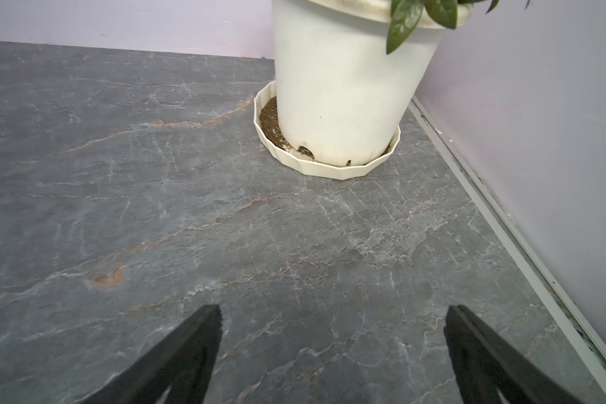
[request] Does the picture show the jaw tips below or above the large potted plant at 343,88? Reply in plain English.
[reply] The jaw tips appear below the large potted plant at 343,88 in the picture.
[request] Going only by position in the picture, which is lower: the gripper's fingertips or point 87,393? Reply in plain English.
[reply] Point 87,393 is lower in the picture.
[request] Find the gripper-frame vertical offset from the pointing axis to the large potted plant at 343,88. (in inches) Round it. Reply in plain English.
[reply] Offset is 3 inches up.
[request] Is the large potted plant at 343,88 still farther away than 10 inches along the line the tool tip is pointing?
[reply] No
